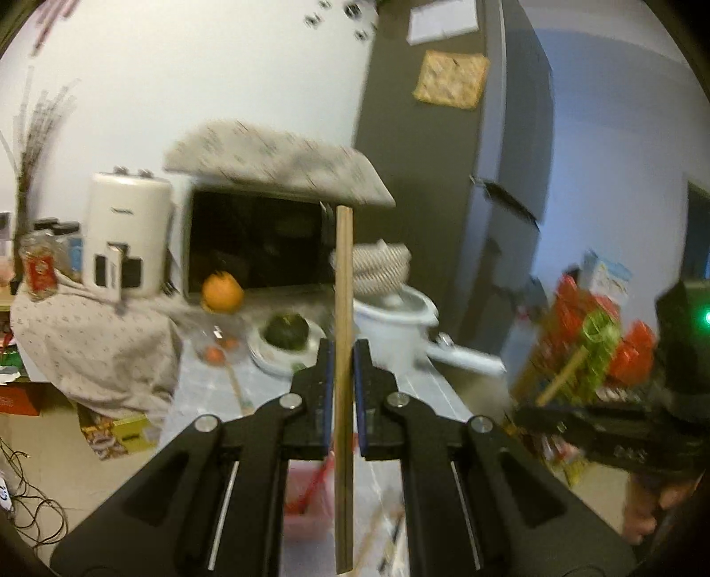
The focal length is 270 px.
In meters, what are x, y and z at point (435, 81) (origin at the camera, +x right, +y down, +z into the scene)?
(0.297, -0.633, 0.667)

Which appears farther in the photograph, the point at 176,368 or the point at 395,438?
the point at 176,368

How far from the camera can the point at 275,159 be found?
54.3 cm

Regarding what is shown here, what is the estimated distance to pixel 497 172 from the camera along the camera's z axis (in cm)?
58.5

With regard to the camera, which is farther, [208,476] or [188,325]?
[188,325]

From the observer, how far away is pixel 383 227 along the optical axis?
0.919 meters

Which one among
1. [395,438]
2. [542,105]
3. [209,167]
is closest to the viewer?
[395,438]

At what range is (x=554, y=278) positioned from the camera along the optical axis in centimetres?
224.3

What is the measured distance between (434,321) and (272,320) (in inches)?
13.38

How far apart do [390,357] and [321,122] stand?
34.27 inches

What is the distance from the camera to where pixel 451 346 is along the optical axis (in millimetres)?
574

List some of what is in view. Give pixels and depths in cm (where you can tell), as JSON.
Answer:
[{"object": "flat chopstick", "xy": [342, 354]}, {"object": "microwave", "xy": [258, 248], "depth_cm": 60.9}]

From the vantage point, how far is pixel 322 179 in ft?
2.072

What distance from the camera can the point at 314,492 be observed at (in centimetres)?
23.4

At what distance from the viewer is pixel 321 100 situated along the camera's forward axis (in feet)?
2.892

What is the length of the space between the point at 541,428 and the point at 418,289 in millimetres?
703

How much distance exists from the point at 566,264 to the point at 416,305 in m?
2.660

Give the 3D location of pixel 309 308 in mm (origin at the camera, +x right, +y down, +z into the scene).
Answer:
(-99, 84, 784)
